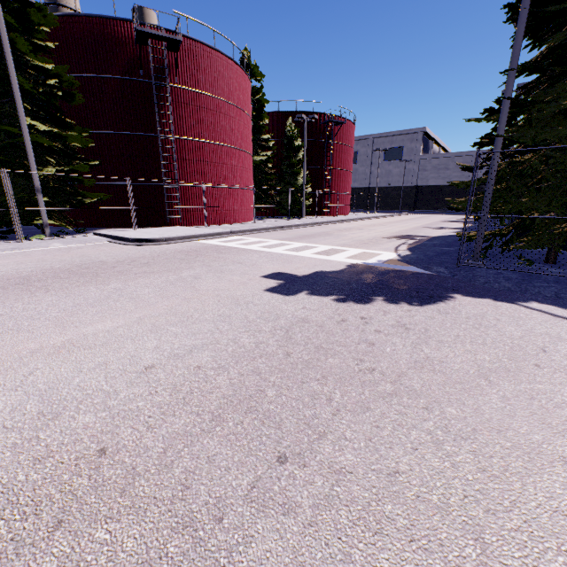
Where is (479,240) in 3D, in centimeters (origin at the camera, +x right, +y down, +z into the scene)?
(585, -128, 845)

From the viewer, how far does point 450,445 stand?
7.73ft

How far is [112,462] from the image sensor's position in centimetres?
219

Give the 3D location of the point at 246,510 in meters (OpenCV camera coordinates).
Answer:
(-0.24, 1.48, 1.85)

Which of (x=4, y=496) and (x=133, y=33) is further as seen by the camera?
(x=133, y=33)

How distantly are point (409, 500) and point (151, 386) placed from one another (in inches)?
102

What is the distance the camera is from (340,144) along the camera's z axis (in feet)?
121

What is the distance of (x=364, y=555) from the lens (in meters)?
1.62

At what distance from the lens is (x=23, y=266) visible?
28.6 feet

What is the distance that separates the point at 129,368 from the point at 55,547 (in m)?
1.90

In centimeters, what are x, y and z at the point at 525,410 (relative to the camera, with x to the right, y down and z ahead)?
(235, 123, 275)

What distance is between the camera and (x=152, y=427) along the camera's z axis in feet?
8.29

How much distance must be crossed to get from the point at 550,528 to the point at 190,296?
18.9 feet

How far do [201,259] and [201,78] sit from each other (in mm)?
16849

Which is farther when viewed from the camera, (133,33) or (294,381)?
(133,33)

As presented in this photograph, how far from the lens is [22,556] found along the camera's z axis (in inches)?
63.2

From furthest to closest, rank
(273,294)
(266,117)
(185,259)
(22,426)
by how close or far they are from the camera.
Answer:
(266,117)
(185,259)
(273,294)
(22,426)

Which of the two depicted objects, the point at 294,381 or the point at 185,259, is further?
the point at 185,259

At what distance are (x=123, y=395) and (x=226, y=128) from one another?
76.8ft

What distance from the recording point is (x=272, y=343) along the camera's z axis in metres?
4.04

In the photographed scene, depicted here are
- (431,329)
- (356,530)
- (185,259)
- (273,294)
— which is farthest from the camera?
(185,259)

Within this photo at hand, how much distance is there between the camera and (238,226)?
71.9ft

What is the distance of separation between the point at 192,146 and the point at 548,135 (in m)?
19.5
